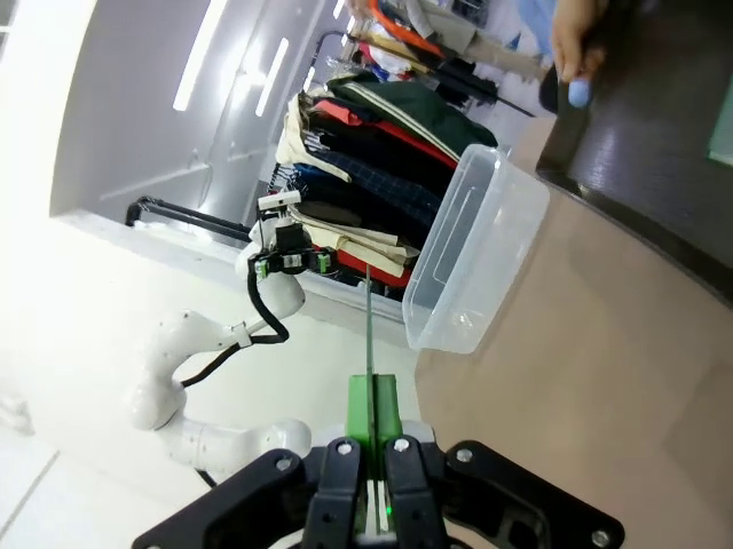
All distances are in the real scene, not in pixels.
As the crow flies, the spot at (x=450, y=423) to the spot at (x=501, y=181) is 39.1 centimeters.
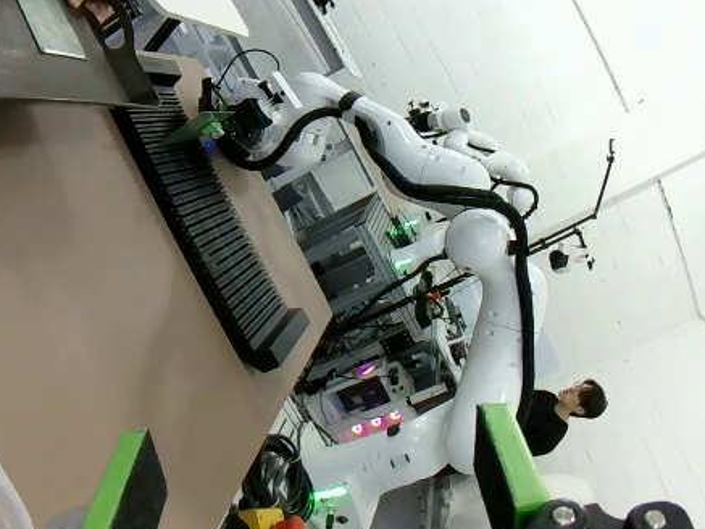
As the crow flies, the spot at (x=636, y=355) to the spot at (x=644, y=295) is 48.6 centimeters.
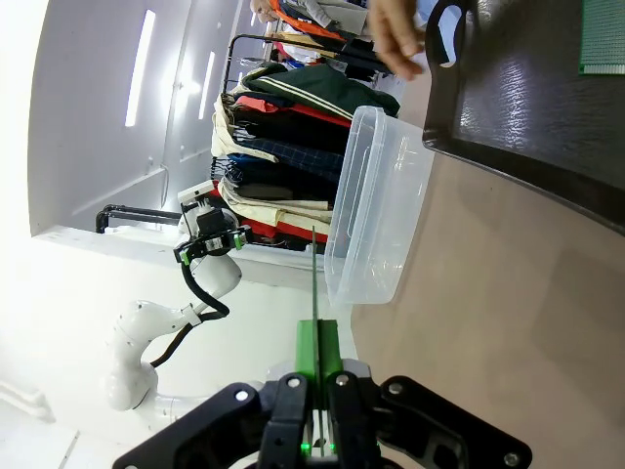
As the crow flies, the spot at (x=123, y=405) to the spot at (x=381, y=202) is 72.3 centimeters.
